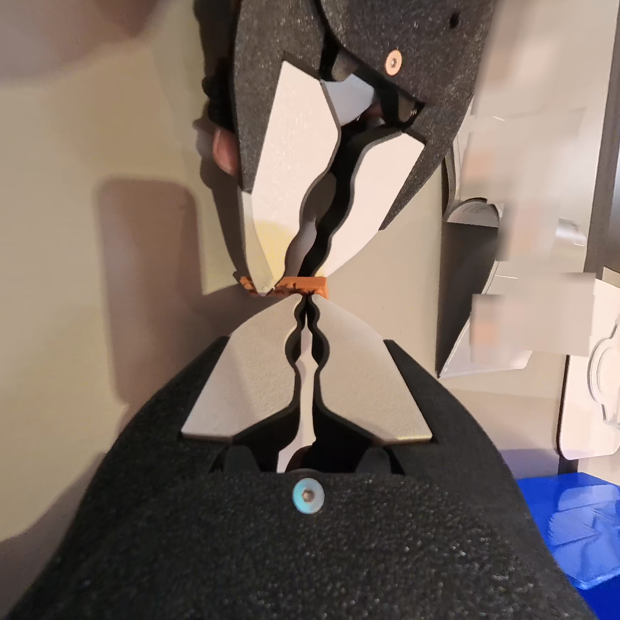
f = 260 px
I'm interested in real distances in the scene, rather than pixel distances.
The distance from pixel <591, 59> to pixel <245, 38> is 48.5 cm.
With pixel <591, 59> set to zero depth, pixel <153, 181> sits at -17.1 cm.
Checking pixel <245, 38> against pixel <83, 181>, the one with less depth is pixel <245, 38>.
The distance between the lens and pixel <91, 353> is 13.9 cm.
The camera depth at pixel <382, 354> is 8.9 cm.
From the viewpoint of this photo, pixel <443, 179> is 23.4 cm away.
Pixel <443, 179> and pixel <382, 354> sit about 21.6 cm from each other.
